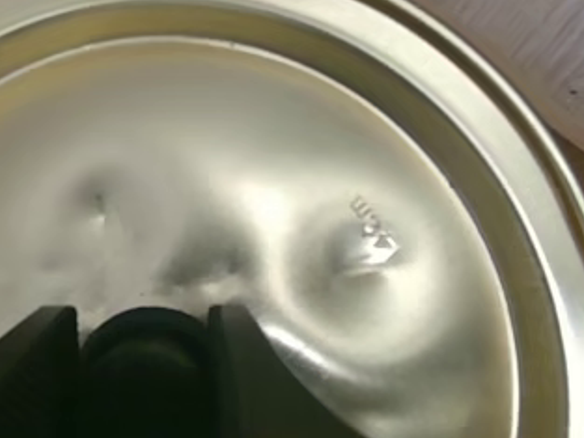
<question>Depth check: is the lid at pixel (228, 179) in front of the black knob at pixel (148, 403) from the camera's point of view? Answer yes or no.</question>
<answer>no</answer>
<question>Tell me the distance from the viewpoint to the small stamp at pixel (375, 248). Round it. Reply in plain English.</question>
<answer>14 cm, roughly.</answer>
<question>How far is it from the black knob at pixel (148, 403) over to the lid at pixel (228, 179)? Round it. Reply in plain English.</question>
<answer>My estimate is 5 cm.</answer>
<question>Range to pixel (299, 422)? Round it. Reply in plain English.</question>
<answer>Maybe 9 cm.</answer>
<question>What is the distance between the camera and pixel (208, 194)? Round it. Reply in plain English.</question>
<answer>It's about 14 cm away.</answer>
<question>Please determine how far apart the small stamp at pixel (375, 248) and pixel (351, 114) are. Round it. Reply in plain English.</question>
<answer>Roughly 3 cm.</answer>
